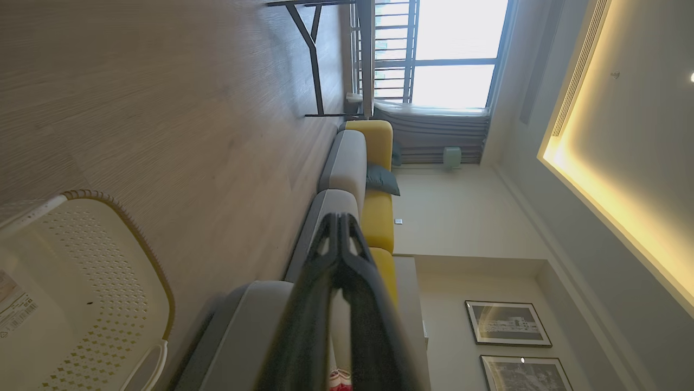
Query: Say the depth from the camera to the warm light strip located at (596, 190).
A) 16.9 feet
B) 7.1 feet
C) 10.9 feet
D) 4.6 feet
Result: B
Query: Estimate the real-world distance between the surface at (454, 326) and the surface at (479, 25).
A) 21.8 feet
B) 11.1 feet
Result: B
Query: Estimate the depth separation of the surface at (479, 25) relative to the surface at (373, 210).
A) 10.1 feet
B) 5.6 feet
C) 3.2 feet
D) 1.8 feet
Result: D
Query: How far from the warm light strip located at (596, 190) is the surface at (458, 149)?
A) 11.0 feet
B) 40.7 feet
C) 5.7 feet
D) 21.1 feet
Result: C
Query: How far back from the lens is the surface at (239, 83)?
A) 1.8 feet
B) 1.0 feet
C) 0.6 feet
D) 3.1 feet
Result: D
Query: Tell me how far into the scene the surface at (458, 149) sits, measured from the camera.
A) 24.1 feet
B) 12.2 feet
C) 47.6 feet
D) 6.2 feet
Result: B
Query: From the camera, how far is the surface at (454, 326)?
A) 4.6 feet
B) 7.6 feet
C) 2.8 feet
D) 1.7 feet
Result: B
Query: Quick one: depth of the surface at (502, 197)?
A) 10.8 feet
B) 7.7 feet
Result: A
